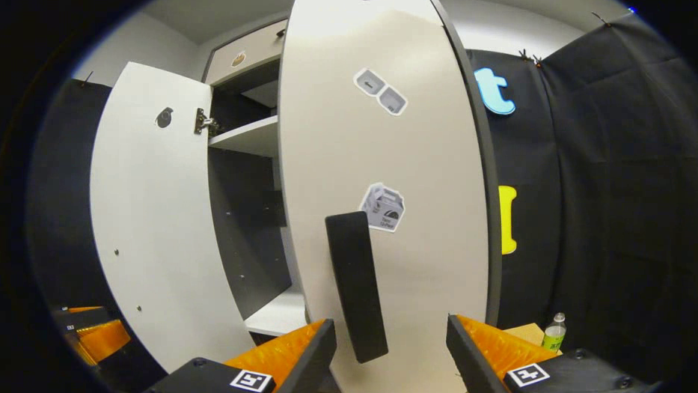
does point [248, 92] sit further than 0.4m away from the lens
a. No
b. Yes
b. Yes
